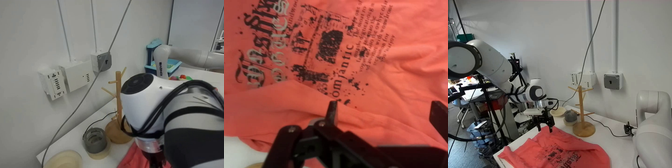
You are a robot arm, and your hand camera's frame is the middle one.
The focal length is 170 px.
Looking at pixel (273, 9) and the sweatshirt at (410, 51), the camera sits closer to the sweatshirt at (410, 51).
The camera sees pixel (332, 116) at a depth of 12.7 cm.
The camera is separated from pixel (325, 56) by 26.2 cm.
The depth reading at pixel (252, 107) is 27.9 cm.
